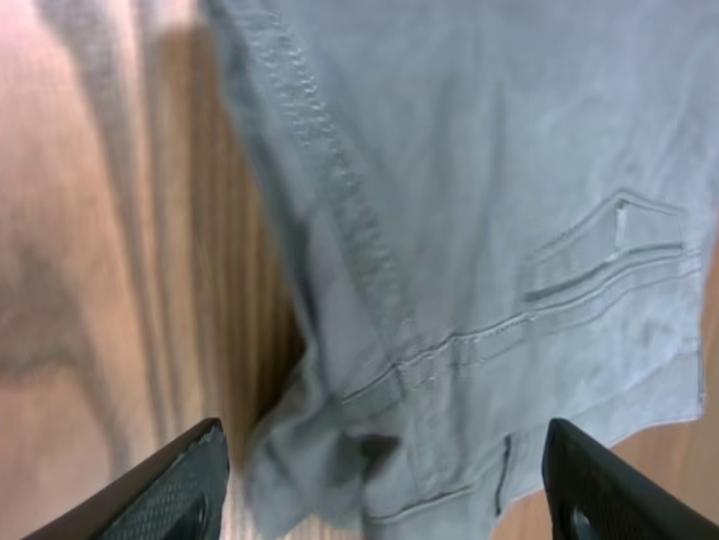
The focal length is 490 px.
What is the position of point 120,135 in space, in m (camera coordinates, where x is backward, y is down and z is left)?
(-0.176, -0.047, 0.084)

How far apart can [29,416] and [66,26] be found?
135 millimetres

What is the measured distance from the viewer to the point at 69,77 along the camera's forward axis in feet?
0.538

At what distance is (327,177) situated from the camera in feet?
0.723

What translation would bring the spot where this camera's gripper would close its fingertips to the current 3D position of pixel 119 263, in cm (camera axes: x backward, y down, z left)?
(-9.1, -3.6, 9.4)

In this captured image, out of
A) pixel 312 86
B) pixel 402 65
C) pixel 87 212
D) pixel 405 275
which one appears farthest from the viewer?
pixel 405 275

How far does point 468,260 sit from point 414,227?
4.7 centimetres

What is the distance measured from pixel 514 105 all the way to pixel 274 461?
23.0 cm

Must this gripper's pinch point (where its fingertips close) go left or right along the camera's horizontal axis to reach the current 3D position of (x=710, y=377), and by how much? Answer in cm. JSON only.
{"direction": "right", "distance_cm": 41.4}

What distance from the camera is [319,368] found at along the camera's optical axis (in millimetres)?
240

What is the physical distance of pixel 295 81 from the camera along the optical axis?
201mm

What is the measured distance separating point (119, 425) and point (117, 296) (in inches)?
2.13

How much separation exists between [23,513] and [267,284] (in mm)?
124

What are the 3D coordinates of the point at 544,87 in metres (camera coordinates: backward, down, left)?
(-0.280, -0.107, -0.109)

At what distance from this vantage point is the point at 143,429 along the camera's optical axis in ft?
0.674

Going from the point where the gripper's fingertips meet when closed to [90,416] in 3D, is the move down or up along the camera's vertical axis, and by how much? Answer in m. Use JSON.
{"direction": "down", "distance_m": 0.023}

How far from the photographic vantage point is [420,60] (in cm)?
23.3

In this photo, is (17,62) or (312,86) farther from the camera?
(312,86)

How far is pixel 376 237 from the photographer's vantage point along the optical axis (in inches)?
9.51

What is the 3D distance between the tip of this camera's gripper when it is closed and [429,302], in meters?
0.180

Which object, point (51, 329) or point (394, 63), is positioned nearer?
point (51, 329)

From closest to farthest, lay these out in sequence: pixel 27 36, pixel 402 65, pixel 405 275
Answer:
pixel 27 36, pixel 402 65, pixel 405 275

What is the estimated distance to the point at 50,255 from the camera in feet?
0.569

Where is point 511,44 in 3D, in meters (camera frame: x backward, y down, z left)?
(-0.257, -0.122, -0.082)

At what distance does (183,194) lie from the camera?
0.192 meters

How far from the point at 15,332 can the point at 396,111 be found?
176mm

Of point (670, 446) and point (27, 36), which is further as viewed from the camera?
point (670, 446)
